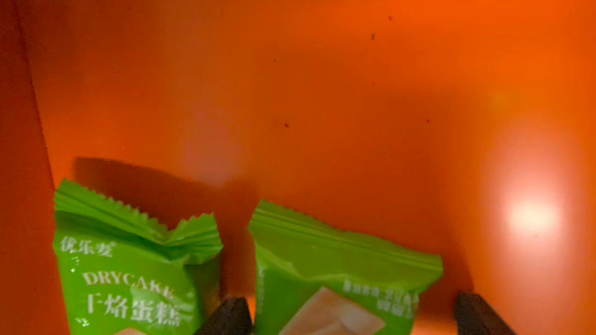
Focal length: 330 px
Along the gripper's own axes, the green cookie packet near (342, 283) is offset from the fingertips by 0.1 cm left, 1.8 cm up and 0.6 cm back.
